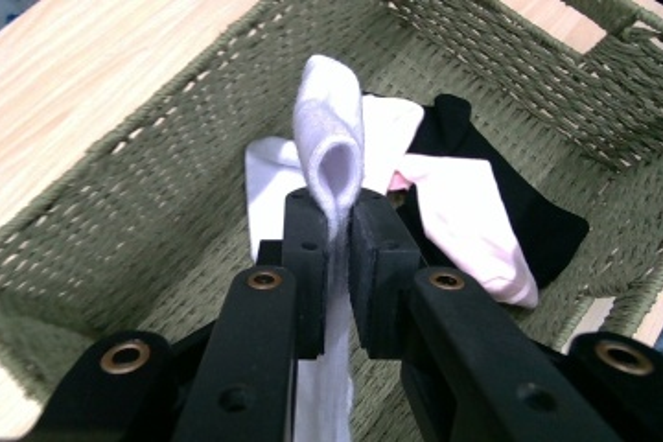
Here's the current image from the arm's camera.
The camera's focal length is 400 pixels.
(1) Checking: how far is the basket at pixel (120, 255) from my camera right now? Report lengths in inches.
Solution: ~11.5 in
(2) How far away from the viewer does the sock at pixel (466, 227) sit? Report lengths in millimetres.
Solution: ~289 mm
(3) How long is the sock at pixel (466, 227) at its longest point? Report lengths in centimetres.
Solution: ~13.3 cm
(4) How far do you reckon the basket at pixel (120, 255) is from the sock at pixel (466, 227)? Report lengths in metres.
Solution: ~0.253 m
